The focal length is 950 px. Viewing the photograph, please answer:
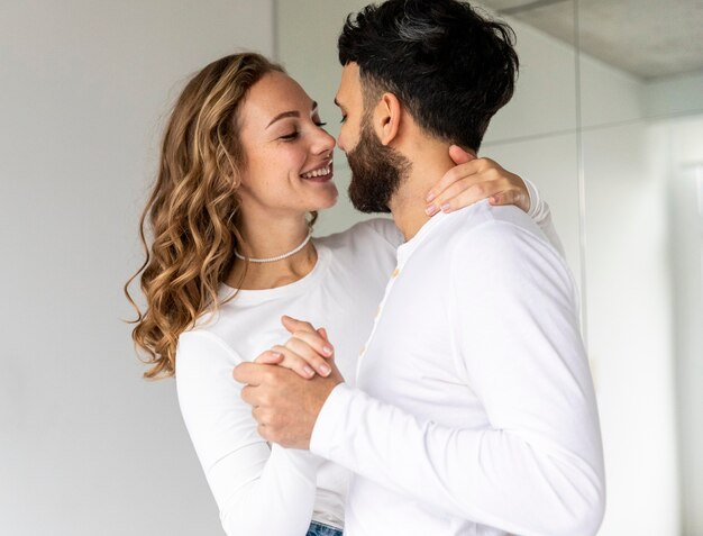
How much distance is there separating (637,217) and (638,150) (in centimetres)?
21

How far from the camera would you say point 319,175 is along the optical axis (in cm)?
209

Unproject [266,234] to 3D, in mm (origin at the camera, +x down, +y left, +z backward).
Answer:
(-76, 191, -2154)

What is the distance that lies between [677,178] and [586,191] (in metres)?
0.32

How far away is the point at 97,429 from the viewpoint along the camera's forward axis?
3518mm

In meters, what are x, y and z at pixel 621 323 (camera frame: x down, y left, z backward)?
(0.18, -0.87, -3.06)

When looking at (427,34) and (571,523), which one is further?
(427,34)

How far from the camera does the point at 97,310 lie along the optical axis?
139 inches

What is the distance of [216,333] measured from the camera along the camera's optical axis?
6.62 feet

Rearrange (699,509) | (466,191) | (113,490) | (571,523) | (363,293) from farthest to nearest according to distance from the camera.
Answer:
(113,490) → (699,509) → (363,293) → (466,191) → (571,523)

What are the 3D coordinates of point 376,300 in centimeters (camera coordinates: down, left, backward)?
(7, -6, -211)

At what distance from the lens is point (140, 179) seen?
12.2 feet

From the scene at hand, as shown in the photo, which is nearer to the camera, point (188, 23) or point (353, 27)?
point (353, 27)

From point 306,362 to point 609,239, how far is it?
1933mm

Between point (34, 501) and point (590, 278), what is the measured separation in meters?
2.03

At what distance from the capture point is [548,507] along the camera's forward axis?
3.90 ft

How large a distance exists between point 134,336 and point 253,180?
1.58 feet

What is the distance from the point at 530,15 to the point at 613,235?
32.2 inches

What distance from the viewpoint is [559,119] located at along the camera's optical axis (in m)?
3.22

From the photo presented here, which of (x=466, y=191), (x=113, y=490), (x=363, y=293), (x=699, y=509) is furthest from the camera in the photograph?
(x=113, y=490)

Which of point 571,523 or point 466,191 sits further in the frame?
point 466,191

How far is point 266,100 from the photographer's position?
2.10 m

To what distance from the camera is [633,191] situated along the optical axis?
3008 mm
